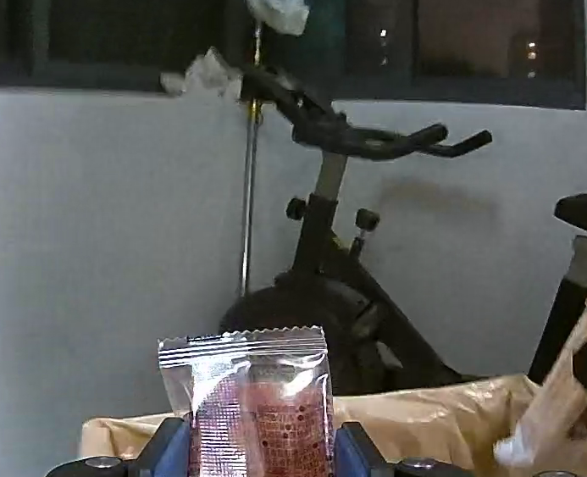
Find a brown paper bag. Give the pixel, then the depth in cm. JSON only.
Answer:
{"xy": [451, 414], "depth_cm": 39.6}

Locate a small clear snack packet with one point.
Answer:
[253, 457]

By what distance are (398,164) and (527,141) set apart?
0.34m

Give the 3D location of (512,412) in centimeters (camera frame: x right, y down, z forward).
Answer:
(15.0, 11.5, 39.9)

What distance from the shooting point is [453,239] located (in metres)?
1.51

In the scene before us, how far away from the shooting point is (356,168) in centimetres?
162.9

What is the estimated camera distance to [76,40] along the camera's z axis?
1.38 m

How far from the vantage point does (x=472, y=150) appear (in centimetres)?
145.5

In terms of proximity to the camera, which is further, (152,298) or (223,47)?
(223,47)

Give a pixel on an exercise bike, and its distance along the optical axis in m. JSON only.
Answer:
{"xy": [366, 223], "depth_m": 1.335}

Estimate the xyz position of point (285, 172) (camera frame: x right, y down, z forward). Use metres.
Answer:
(-0.023, -0.185, 1.762)

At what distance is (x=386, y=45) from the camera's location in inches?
66.89

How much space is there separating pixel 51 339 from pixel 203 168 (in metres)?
0.61

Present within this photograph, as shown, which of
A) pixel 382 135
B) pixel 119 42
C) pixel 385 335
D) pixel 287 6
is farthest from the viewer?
pixel 287 6

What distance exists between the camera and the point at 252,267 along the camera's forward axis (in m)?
1.78

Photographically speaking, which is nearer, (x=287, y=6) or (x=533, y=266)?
(x=533, y=266)

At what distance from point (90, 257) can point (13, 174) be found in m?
0.27

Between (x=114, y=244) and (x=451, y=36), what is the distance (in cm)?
100.0

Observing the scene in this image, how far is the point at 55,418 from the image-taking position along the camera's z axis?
121.9 cm

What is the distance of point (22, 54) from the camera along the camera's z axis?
1.26 metres
